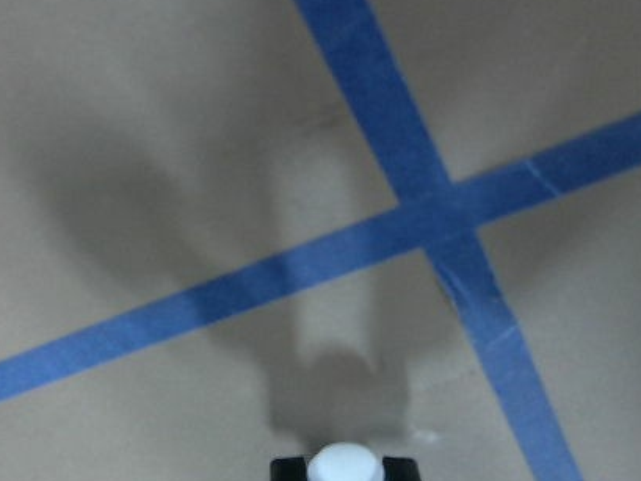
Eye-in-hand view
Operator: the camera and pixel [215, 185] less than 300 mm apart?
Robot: yes
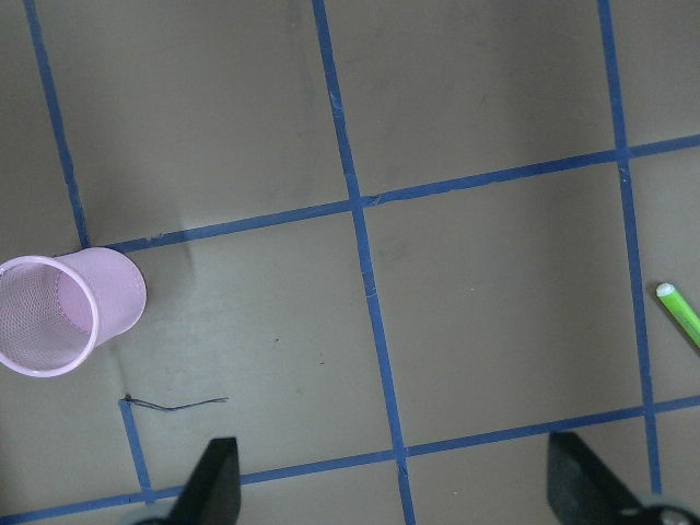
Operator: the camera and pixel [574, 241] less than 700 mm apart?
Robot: yes
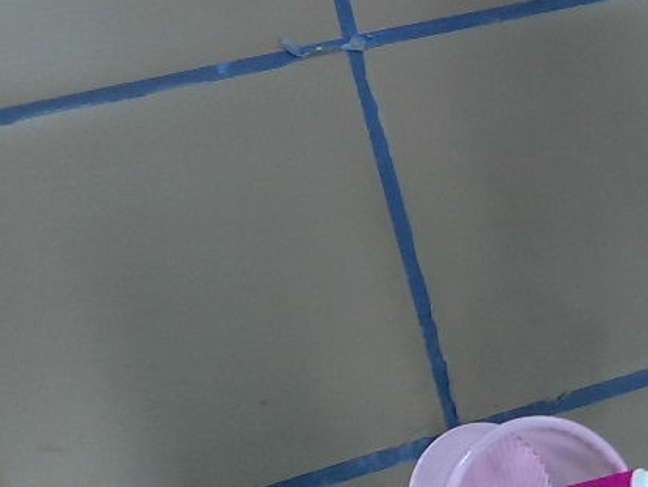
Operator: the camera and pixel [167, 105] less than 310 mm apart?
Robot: no
